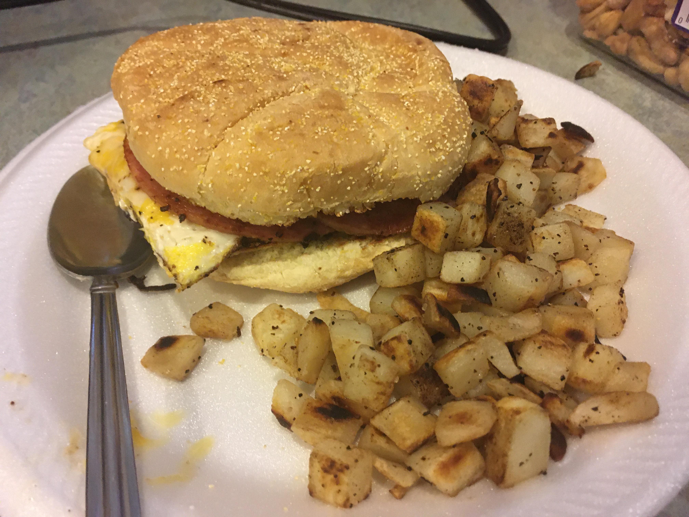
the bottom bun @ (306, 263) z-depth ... 186 mm
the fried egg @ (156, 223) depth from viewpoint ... 180 mm
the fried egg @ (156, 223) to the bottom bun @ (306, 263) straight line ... 48 mm
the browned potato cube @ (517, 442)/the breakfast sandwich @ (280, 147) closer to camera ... The browned potato cube
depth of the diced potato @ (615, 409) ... 146 mm
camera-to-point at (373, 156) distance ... 172 mm
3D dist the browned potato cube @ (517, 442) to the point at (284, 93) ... 119 mm
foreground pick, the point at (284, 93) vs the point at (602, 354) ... The point at (602, 354)
